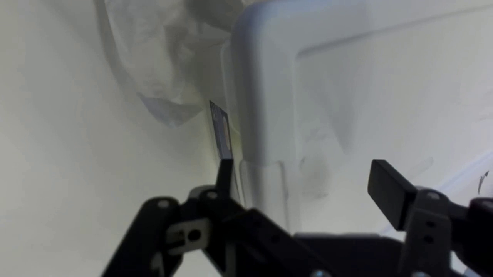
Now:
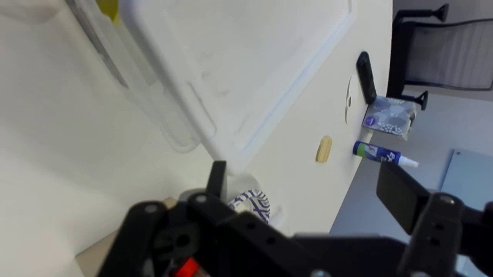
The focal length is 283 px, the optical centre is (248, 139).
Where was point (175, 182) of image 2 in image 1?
hidden
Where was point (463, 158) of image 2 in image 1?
out of view
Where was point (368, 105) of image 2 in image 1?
out of view
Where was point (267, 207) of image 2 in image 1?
out of view
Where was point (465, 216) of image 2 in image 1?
on the gripper
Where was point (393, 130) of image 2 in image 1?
out of view
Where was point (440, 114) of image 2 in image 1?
out of view
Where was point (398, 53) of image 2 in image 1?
out of view
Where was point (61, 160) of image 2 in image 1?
hidden
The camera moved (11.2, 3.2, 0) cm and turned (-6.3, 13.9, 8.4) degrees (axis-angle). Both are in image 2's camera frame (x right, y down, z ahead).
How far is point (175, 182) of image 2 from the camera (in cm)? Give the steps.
Same point in image 1: hidden, so can't triangulate
Depth ≈ 40.7 cm
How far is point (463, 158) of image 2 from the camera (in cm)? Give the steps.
Same point in image 1: out of view, so can't triangulate
Depth ≈ 279.7 cm
